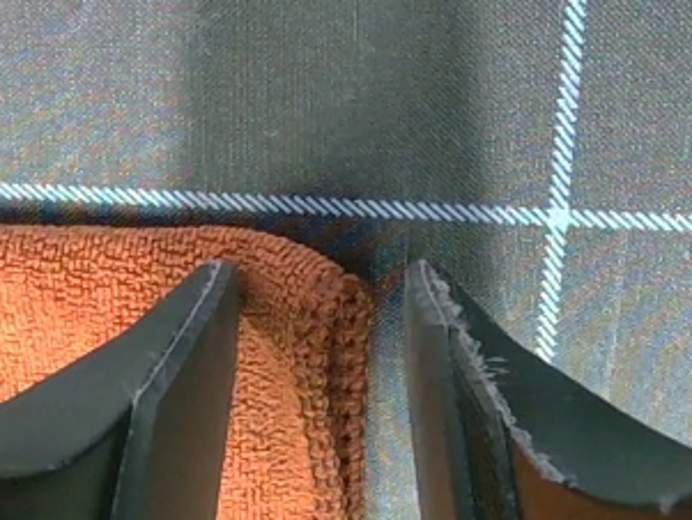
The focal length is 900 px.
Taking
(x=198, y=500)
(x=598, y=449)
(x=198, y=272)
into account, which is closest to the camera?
(x=598, y=449)

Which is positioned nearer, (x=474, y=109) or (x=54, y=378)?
(x=54, y=378)

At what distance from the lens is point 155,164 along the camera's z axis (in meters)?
0.15

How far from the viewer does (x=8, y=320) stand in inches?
6.12

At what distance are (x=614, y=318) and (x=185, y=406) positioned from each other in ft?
0.27

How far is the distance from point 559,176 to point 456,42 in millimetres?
27

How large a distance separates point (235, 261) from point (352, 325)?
2.4 cm

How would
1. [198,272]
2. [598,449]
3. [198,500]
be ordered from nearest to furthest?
[598,449] < [198,500] < [198,272]

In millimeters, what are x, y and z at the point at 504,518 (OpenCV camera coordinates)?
(12, 20, 73)

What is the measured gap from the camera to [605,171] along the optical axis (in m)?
0.14

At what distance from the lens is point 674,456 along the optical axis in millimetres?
76

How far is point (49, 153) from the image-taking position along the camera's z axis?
0.15 m

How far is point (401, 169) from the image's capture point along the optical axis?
146mm

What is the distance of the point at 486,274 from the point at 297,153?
0.122ft

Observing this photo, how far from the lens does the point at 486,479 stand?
0.268ft

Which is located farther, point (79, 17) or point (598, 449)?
point (79, 17)

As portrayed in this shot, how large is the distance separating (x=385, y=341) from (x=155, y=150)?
51 mm

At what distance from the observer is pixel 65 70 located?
14.6cm

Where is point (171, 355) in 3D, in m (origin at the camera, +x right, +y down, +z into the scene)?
(-0.019, 0.010, 0.100)

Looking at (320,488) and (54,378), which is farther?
(320,488)

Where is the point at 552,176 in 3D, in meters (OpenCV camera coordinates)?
(0.033, -0.014, 0.144)

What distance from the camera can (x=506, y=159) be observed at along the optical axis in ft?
0.47
